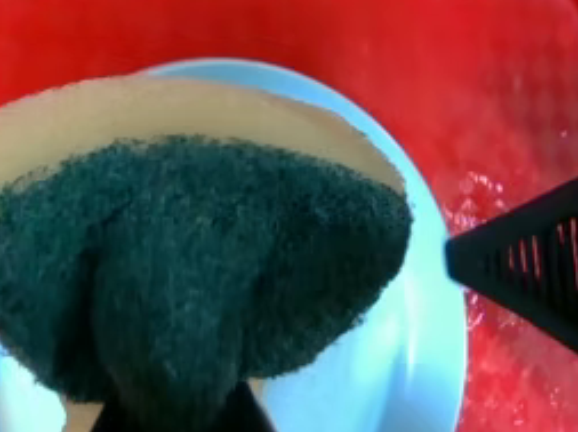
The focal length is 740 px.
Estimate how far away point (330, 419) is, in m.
0.269
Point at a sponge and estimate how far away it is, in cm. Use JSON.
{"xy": [163, 218], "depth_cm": 8.0}
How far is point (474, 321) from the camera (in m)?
0.305
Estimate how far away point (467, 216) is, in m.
0.311
